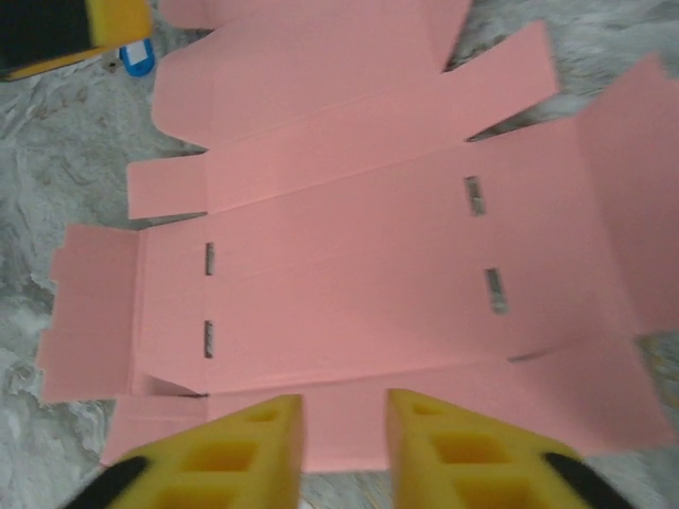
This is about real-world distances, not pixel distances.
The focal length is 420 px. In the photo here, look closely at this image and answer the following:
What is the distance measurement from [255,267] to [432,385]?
0.109 m

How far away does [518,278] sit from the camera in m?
0.174

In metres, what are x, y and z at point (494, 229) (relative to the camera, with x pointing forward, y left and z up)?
(0.183, -0.068, 0.011)

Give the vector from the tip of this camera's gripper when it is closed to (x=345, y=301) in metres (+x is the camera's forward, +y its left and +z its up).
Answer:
(0.106, -0.001, 0.013)

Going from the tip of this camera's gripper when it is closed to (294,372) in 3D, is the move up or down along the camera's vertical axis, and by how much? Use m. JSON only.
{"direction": "down", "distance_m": 0.021}

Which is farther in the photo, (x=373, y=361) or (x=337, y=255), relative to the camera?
(x=337, y=255)

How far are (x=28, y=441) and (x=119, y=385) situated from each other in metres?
0.079

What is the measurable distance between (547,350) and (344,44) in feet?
0.650

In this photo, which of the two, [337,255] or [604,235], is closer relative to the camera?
[604,235]

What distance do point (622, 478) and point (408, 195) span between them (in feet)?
0.455

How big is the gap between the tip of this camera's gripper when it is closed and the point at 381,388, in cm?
9.3

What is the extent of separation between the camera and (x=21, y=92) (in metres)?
0.361

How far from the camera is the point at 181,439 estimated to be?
71 millimetres

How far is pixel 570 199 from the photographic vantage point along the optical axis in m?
0.175

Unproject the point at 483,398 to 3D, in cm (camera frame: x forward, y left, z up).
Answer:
(16.6, -5.7, -5.8)

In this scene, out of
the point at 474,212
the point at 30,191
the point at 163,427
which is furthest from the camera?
the point at 30,191

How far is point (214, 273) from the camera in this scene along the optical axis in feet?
0.760

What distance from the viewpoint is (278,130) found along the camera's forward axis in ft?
0.797

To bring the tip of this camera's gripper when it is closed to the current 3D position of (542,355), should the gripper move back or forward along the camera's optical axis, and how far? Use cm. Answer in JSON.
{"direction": "forward", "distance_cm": 7.0}

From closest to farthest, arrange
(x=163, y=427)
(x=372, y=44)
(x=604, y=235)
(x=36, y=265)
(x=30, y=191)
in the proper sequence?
(x=604, y=235), (x=163, y=427), (x=372, y=44), (x=36, y=265), (x=30, y=191)

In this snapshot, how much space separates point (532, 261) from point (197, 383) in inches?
6.82

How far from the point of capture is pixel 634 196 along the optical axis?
16.5 cm

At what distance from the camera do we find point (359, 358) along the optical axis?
0.189m

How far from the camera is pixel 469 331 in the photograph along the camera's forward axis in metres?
0.175

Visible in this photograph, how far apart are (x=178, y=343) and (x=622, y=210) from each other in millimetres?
223

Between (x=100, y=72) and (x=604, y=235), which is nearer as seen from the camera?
(x=604, y=235)

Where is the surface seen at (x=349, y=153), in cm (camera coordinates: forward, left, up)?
(22.1, -0.5, 5.4)
